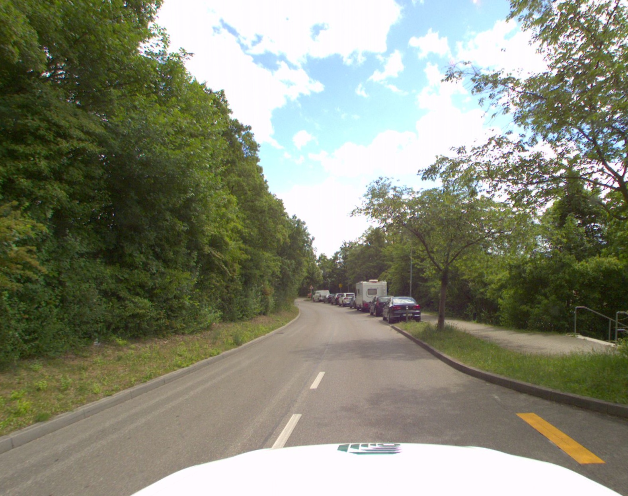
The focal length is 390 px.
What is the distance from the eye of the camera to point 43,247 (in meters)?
7.84

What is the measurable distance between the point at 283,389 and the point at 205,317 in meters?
8.34

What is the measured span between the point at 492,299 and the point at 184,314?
16.2 meters

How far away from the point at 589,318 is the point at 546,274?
231 centimetres

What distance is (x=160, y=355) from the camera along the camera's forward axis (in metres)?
9.14

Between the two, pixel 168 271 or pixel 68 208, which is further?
pixel 168 271

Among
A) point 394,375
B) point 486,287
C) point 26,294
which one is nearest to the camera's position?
point 394,375

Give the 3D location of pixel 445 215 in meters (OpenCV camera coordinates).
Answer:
(3.81, -0.92, 10.82)

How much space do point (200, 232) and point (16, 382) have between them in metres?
6.97

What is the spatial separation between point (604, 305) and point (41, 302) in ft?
57.7

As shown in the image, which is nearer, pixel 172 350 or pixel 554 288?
pixel 172 350

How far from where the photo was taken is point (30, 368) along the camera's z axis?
23.2 ft

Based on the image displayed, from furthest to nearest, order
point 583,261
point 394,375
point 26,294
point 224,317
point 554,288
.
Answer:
point 224,317 > point 554,288 > point 583,261 > point 26,294 > point 394,375

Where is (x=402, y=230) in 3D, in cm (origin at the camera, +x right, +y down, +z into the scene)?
(321, -62, 1359)

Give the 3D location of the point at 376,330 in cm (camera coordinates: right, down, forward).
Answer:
(290, 371, 1706)

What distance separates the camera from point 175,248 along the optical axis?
1225 centimetres

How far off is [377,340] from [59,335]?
9.18 meters

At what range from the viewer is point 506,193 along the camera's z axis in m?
6.39

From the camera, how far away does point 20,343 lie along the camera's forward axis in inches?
293

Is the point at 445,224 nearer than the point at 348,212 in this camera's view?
Yes

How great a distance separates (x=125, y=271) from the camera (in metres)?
9.97

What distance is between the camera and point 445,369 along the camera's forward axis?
7.49 meters

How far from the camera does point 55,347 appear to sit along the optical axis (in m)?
8.02
